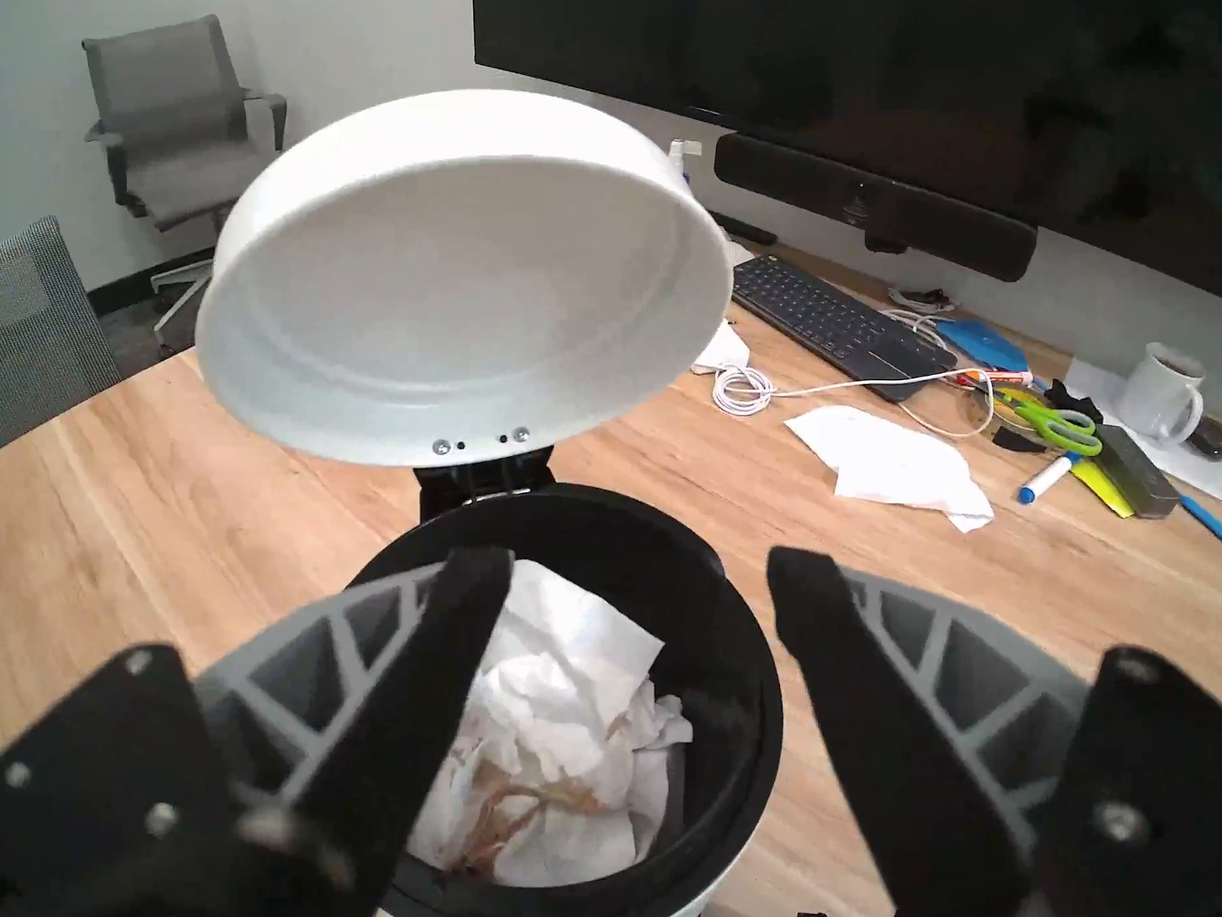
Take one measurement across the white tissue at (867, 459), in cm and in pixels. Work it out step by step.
Actual span ≈ 20.8 cm
Edge pixels: (794, 432), (990, 504)
Apparent span = √((990 − 794)² + (504 − 432)²) = 209 px
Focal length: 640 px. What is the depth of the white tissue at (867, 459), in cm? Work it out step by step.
Depth = focal length × actual span / apparent span = 640 × 20.8 / 209 = 63.7 cm
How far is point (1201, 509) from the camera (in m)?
0.64
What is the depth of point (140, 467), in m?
0.57
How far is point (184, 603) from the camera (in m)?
0.46
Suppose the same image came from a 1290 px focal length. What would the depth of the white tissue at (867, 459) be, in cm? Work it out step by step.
Depth = focal length × actual span / apparent span = 1290 × 20.8 / 209 = 128.4 cm
